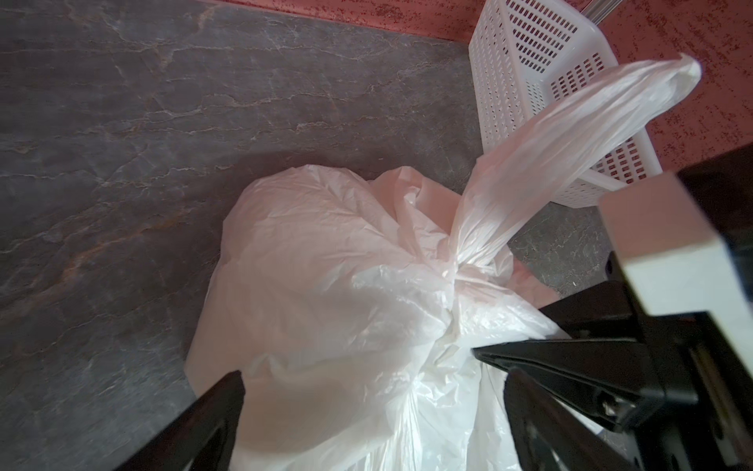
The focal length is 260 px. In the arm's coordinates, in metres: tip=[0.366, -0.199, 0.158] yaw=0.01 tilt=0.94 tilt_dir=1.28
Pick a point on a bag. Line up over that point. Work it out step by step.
Bag: at (367, 278)
Going straight down, the gripper lands at: (307, 368)
Error right in the picture ≈ 0.005 m
Error up in the picture ≈ 0.042 m
Picture right, in the arm's axes = (cos(yaw), sin(yaw)) = (cos(0.01), sin(0.01)) = (1.000, 0.010)
Picture up, in the arm's axes = (-sin(yaw), cos(yaw)) = (-0.010, 1.000)
Move = error right × picture right + error up × picture up = 0.005 × (1.000, 0.010) + 0.042 × (-0.010, 1.000) = (0.005, 0.042) m
New position = tip + move = (0.366, -0.199) + (0.005, 0.042) = (0.371, -0.157) m
Distance to move = √(0.005² + 0.042²) = 0.042 m
Lined up before moving (within 0.02 m)? 0.042 ≥ 0.02, so no
